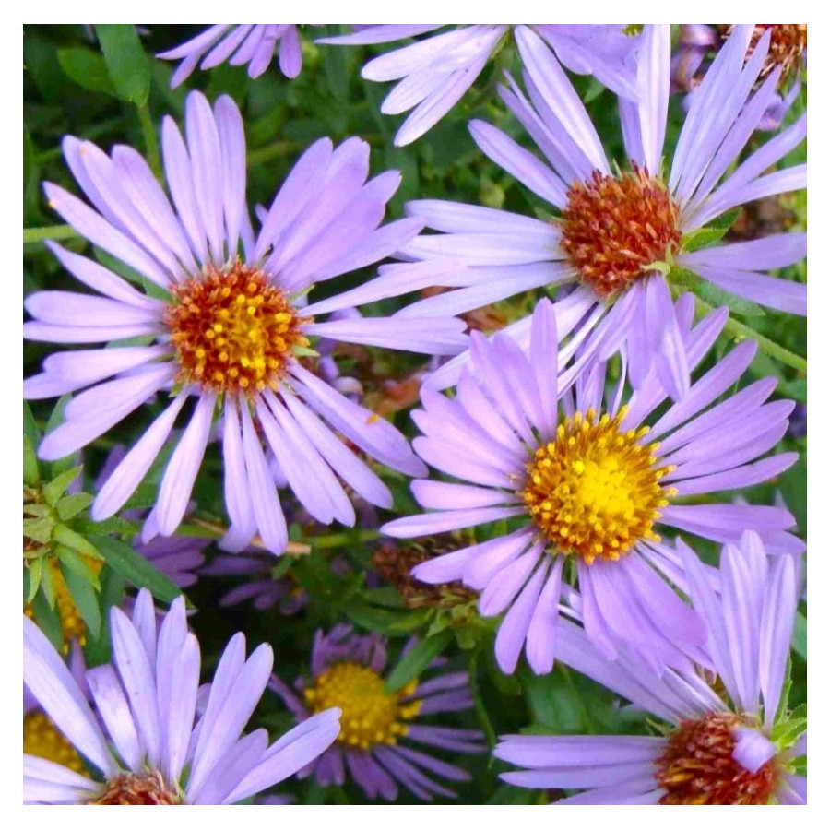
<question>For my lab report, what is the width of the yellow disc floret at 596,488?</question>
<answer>1.2cm</answer>
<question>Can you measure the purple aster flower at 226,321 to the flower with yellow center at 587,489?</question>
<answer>3.1cm</answer>
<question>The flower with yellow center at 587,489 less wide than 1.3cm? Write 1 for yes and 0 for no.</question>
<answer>0</answer>
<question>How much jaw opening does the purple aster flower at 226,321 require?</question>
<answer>3.4cm</answer>
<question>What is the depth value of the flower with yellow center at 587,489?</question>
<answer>13.2cm</answer>
